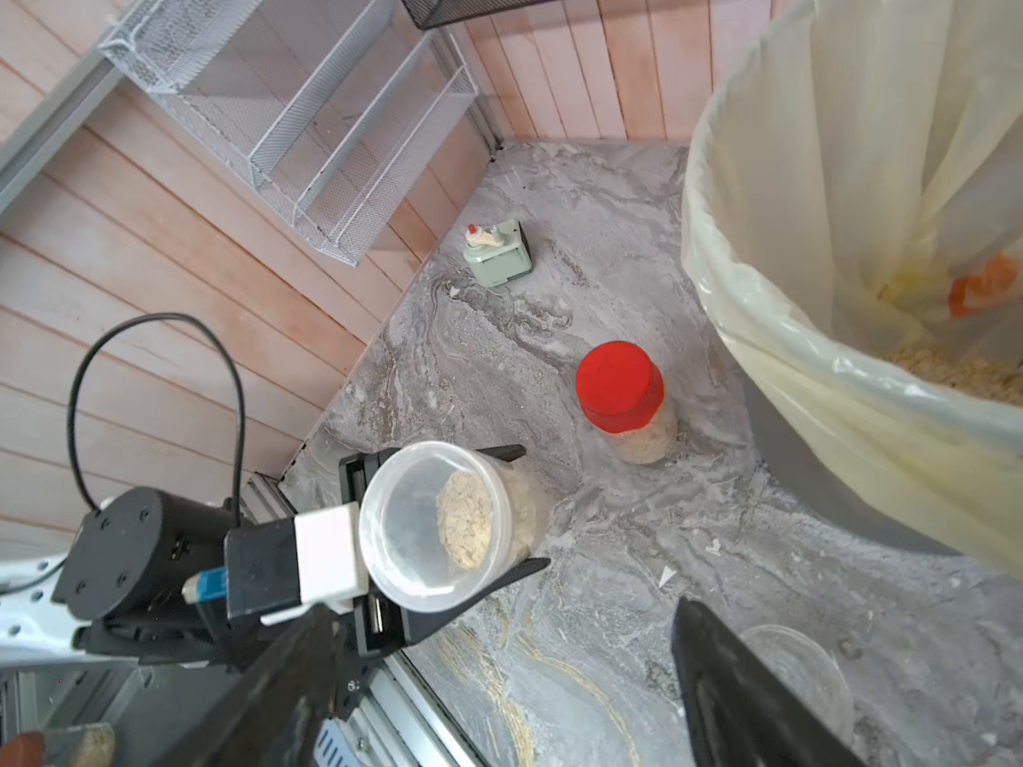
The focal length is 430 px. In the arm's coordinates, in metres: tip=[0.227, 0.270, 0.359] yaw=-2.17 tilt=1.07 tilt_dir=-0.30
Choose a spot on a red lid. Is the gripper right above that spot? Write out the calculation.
Red lid: pixel (618, 374)
Going straight down, the gripper lands at: (710, 650)
Offset right in the image ≈ -0.016 m
Offset up in the image ≈ 0.183 m
Image right, in the arm's axes = (cos(yaw), sin(yaw)) = (cos(-2.17), sin(-2.17)) = (-0.564, -0.826)
Image up, in the arm's axes = (-sin(yaw), cos(yaw)) = (0.826, -0.564)
Move = offset right × image right + offset up × image up = -0.016 × (-0.564, -0.826) + 0.183 × (0.826, -0.564) = (0.160, -0.090) m
New position = tip + move = (0.227, 0.270) + (0.160, -0.090) = (0.387, 0.180) m
Distance to move = √(0.160² + (-0.090)²) = 0.184 m
Lined up (within 0.02 m)? 0.184 ≥ 0.02, so no
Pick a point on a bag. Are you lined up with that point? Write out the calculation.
Bag: pixel (918, 175)
Going straight down, the gripper lands at: (710, 650)
Offset right in the image ≈ 0.195 m
Offset up in the image ≈ 0.240 m
Image right, in the arm's axes = (cos(yaw), sin(yaw)) = (cos(-2.17), sin(-2.17)) = (-0.564, -0.826)
Image up, in the arm's axes = (-sin(yaw), cos(yaw)) = (0.826, -0.564)
Move = offset right × image right + offset up × image up = 0.195 × (-0.564, -0.826) + 0.240 × (0.826, -0.564) = (0.088, -0.296) m
New position = tip + move = (0.227, 0.270) + (0.088, -0.296) = (0.315, -0.026) m
Distance to move = √(0.088² + (-0.296)²) = 0.309 m
Lined up (within 0.02 m)? 0.309 ≥ 0.02, so no
